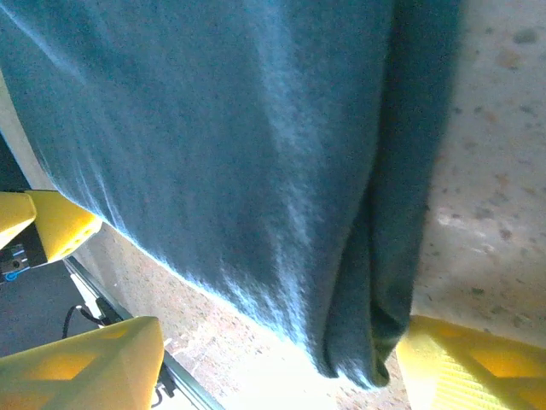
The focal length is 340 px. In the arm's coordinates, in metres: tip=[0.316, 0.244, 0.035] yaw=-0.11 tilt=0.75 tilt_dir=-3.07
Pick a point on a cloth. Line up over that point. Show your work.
Cloth: at (254, 138)
Going straight down, the gripper lands at: (279, 332)
Error right in the image ~ -0.016 m
Error up in the image ~ 0.050 m
Image right, in the arm's axes = (cos(yaw), sin(yaw)) = (cos(-0.11), sin(-0.11)) = (0.994, -0.110)
Image up, in the arm's axes = (-sin(yaw), cos(yaw)) = (0.110, 0.994)
Move = error right * image right + error up * image up = -0.016 * (0.994, -0.110) + 0.050 * (0.110, 0.994) = (-0.010, 0.051) m
Goal = tip + move = (0.316, 0.244) + (-0.010, 0.051) = (0.306, 0.295) m
Distance to move = sqrt((-0.010)**2 + 0.051**2) = 0.052 m
Lined up before the move (within 0.02 m)? 0.052 >= 0.02, so no
